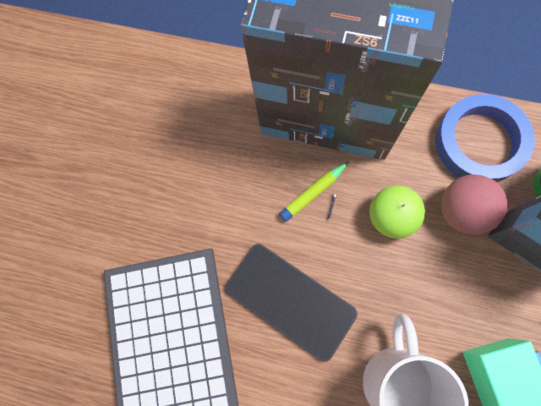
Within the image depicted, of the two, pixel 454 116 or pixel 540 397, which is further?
pixel 454 116

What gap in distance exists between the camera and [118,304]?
493mm

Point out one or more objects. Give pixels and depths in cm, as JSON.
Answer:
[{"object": "ball", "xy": [473, 204], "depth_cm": 45.1}]

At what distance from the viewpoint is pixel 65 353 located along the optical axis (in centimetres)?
50.0

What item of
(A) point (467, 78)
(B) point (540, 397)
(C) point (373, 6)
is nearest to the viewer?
(C) point (373, 6)

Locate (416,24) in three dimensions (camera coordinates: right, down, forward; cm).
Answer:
(11.2, -13.7, 33.2)

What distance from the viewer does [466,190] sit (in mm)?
458

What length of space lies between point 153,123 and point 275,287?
0.264 meters

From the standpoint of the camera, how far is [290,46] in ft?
1.156

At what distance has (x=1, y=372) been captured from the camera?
499 millimetres

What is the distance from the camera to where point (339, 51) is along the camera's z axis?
13.48 inches

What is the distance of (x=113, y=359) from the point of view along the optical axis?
48.2 centimetres

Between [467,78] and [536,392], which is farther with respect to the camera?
[467,78]

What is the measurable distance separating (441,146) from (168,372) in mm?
408

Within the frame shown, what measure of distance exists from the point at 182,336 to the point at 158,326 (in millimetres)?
29

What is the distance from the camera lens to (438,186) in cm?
52.3

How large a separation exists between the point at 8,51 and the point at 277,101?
418 millimetres

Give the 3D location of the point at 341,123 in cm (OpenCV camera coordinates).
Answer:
(7.6, -8.5, 46.7)
